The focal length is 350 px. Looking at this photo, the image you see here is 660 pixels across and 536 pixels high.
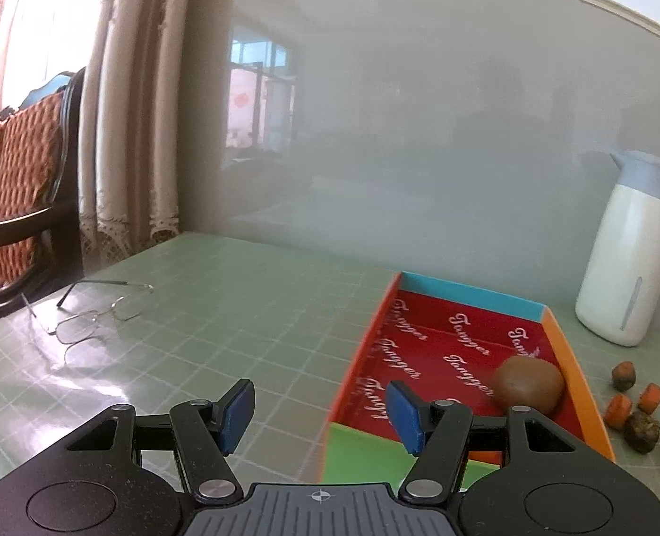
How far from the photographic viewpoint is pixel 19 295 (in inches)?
20.43

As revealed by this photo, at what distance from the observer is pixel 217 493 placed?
5.4cm

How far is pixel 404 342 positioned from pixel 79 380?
0.963ft

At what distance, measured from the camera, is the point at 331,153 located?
0.550m

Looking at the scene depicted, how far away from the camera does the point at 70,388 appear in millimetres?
208

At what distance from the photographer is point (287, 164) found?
57.8cm

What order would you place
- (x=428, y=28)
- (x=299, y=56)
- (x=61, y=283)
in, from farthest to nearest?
(x=61, y=283) → (x=299, y=56) → (x=428, y=28)

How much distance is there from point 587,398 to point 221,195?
0.630 meters

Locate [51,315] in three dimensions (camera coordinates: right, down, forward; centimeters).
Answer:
(-30.5, 4.4, 29.7)

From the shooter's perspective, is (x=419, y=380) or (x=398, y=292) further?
(x=398, y=292)

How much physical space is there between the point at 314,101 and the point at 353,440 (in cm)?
52.3

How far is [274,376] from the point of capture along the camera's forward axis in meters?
0.266

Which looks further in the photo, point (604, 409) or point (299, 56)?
point (299, 56)

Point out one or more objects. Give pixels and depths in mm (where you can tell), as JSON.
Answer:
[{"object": "box", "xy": [572, 368], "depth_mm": 217}, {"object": "patterned cushion", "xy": [0, 202]}]

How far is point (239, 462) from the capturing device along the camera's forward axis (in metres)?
0.183

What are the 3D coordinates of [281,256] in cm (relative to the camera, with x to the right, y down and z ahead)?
(-7.4, -1.8, 53.7)

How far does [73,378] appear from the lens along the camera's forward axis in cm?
21.9

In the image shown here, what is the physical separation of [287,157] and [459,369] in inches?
17.16
